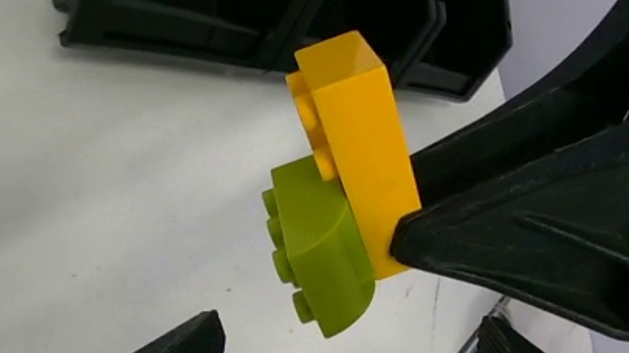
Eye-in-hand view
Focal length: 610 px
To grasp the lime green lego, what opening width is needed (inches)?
Approx. 0.9 inches
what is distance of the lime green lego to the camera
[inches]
Approx. 6.1 inches
